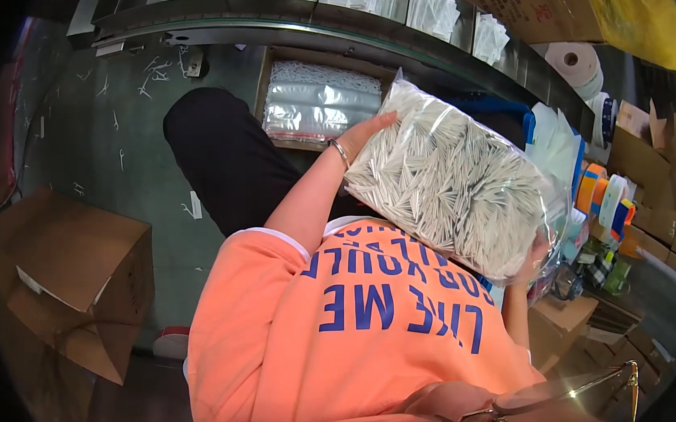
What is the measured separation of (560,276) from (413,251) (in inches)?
36.47

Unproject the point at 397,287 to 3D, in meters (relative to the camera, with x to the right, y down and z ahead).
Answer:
(0.052, 0.069, 0.212)

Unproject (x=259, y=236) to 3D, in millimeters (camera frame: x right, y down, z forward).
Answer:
(-97, 31, 298)

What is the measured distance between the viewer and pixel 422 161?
13.79 inches

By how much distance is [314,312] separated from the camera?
195 millimetres

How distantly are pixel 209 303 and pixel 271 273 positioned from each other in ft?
0.244

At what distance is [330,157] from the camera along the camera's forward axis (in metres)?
0.369

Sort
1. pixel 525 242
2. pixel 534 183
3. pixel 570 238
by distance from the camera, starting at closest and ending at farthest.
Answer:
1. pixel 534 183
2. pixel 525 242
3. pixel 570 238

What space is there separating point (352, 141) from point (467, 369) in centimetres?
33.7

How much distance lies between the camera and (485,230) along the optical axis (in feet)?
1.053

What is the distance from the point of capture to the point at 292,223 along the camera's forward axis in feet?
1.072

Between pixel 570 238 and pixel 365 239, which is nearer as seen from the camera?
pixel 365 239

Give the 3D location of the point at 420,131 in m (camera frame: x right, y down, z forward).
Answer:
(0.122, -0.120, 0.346)

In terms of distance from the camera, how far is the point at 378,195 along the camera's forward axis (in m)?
0.376

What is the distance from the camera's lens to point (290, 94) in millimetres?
606

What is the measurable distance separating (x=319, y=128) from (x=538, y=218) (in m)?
0.575

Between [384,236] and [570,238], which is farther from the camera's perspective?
[570,238]

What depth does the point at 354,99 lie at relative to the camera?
65.3 cm

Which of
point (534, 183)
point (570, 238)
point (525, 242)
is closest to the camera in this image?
point (534, 183)

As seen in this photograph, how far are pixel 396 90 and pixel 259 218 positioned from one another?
27.8 centimetres

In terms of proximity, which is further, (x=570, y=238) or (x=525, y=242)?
(x=570, y=238)

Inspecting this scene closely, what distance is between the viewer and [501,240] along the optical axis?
1.038 feet

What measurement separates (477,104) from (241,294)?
0.672 m
